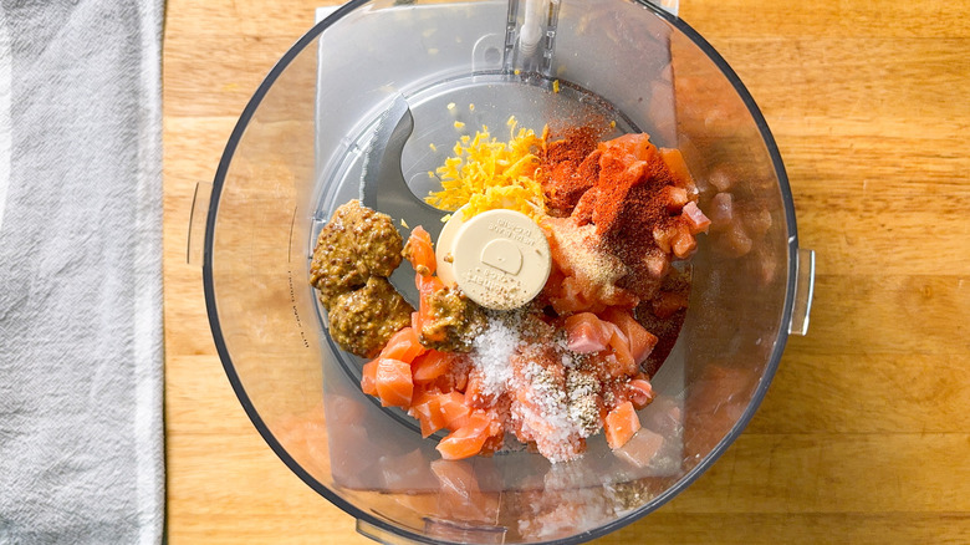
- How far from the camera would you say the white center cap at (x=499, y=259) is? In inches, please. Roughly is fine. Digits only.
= 19
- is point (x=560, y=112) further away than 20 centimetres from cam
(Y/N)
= Y.
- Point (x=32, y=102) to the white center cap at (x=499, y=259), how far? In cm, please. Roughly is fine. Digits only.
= 27
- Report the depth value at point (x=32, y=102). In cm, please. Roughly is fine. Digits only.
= 57
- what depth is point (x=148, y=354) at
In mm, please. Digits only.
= 550
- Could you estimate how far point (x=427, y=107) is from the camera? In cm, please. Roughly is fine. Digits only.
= 55
